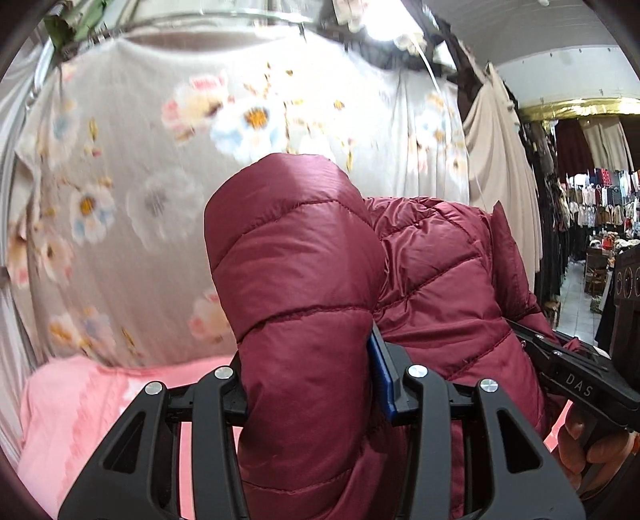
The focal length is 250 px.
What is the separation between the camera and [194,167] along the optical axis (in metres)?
0.529

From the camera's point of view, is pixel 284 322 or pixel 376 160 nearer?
pixel 284 322

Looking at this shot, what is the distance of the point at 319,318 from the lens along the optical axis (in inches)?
3.17

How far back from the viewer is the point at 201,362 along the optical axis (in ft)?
2.237

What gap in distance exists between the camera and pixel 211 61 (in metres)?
0.471

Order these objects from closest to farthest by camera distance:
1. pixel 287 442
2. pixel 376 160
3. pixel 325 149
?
pixel 287 442, pixel 325 149, pixel 376 160

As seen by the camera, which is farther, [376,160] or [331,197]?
[376,160]

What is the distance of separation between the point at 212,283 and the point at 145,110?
0.513 metres

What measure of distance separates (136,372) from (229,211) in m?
0.808

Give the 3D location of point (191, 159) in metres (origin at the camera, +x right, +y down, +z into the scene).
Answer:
(-0.322, -0.251, 0.522)

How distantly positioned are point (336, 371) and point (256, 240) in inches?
2.40

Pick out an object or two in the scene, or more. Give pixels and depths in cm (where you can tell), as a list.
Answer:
- floral curtain (132, 169): 45.2 cm
- maroon puffer jacket (297, 257): 9.3 cm
- aisle (572, 287)

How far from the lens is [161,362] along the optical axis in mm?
623

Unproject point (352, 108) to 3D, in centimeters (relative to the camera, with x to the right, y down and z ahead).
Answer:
(10.8, -51.6, 72.6)

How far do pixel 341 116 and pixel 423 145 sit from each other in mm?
381

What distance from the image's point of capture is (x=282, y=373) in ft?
0.225

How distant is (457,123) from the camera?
878 millimetres

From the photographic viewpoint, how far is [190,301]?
1.992 ft
